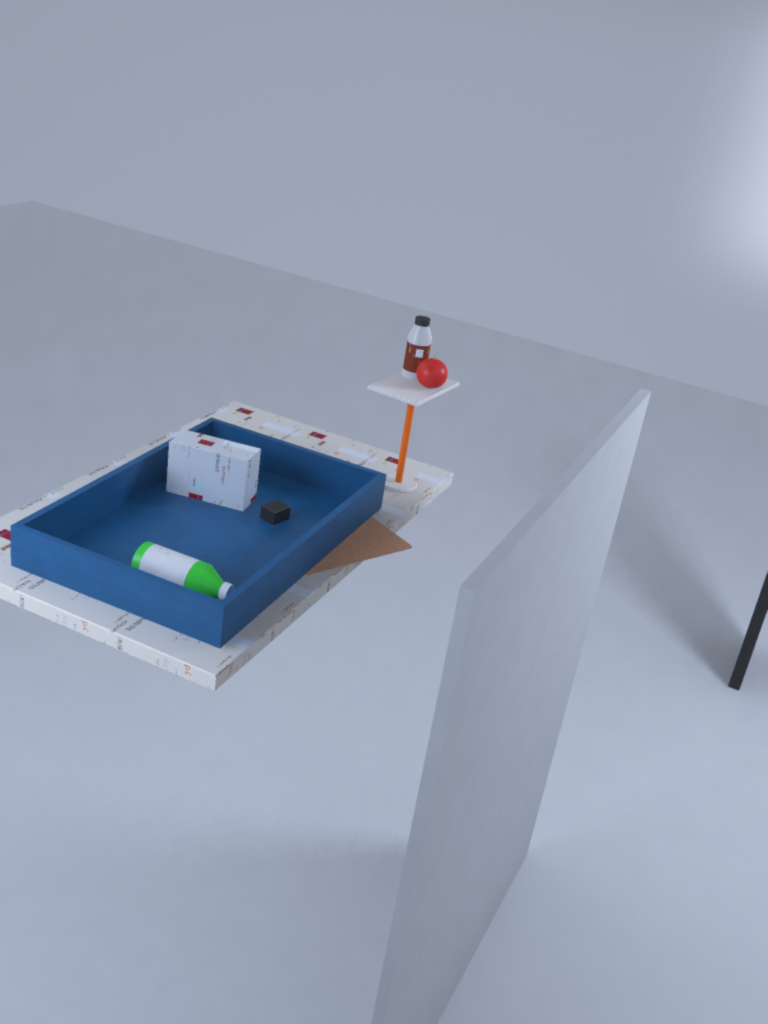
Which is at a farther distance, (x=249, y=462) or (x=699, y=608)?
(x=699, y=608)

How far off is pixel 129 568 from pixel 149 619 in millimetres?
86

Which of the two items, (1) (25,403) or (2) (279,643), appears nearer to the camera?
(2) (279,643)

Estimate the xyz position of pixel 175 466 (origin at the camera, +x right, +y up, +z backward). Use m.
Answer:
(-0.393, 0.086, -2.106)

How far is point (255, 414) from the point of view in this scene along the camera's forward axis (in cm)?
253.9

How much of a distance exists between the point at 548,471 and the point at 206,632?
10.768 feet

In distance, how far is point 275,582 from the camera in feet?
5.993

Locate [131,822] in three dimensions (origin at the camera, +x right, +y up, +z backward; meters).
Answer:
(-0.593, -0.729, -2.626)

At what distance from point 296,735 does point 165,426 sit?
2.035 meters

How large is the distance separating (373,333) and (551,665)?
13.961ft

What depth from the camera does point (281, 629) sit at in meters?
1.813

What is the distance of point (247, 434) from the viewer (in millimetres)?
2261

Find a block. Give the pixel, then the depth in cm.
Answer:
(275, 512), 206.3 cm

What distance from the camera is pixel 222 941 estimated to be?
7.737 ft

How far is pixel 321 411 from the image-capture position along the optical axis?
5.052 m

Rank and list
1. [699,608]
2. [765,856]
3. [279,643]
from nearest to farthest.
[765,856] < [279,643] < [699,608]

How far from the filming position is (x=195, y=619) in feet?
5.593

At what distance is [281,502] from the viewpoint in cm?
210.1
